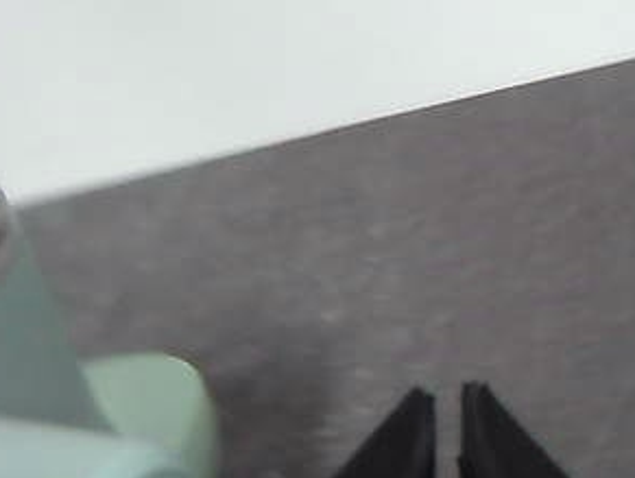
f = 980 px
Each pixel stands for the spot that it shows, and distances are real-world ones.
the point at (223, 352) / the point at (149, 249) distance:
177mm
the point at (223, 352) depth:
506mm
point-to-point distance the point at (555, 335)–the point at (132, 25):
464mm
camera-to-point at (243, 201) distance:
691mm
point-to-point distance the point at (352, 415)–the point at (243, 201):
296mm
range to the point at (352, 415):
420mm
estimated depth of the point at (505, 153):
619mm
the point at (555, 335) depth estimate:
423mm
